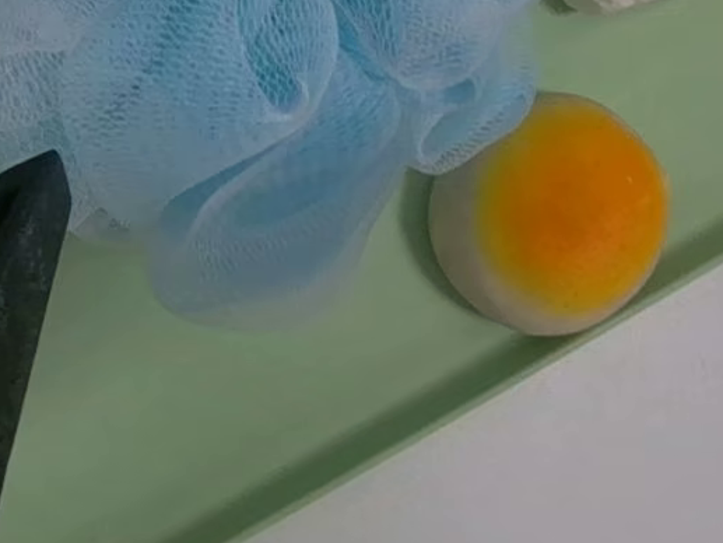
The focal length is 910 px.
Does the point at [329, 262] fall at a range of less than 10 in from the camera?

Yes

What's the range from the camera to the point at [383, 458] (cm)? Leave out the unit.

26.8

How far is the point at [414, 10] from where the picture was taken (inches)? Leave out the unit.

6.0

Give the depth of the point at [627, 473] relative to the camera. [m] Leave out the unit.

0.291

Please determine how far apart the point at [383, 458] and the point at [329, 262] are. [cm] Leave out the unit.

10.6

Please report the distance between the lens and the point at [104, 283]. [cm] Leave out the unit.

24.2

